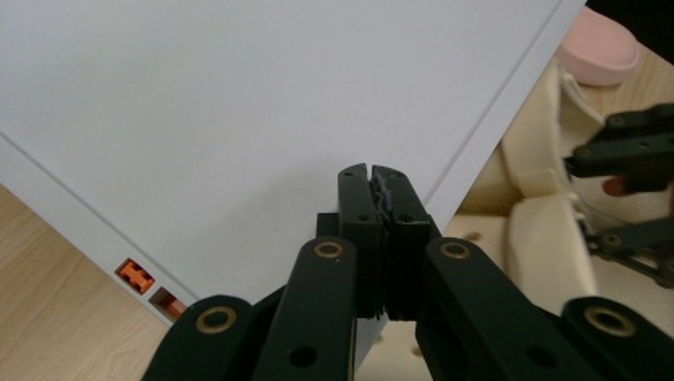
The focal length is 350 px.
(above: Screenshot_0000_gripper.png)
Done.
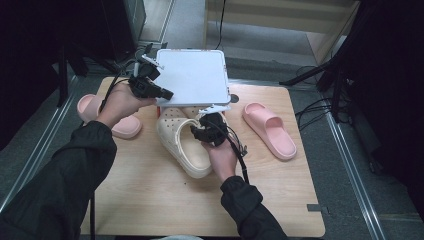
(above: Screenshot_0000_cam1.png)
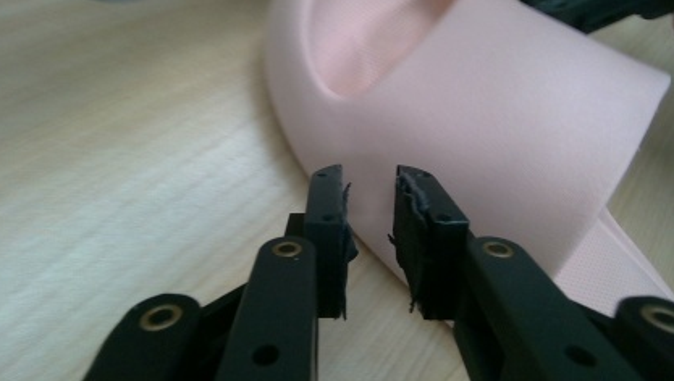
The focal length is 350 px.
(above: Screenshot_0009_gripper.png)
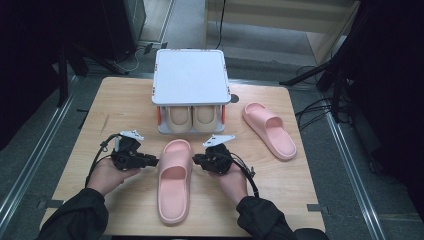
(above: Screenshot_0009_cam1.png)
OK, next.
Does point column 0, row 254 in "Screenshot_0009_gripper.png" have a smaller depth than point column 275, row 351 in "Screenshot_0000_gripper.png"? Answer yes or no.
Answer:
no
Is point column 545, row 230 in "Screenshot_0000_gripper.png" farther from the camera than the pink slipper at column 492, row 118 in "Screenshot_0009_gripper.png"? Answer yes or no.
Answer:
yes
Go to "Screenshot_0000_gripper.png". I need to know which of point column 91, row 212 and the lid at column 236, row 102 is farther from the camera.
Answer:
the lid at column 236, row 102
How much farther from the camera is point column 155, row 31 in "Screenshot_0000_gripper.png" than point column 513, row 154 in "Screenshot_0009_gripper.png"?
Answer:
4.0cm
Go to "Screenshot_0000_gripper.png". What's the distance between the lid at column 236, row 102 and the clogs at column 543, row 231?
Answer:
15.5cm
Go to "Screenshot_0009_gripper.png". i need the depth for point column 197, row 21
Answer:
15.1cm
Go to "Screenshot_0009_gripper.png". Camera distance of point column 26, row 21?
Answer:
12.7cm
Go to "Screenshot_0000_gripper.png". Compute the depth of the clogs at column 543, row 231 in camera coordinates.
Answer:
17.2cm
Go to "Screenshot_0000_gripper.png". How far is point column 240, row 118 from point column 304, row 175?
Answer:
3.4cm
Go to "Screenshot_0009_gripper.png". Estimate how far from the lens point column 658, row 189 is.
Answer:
23.3cm
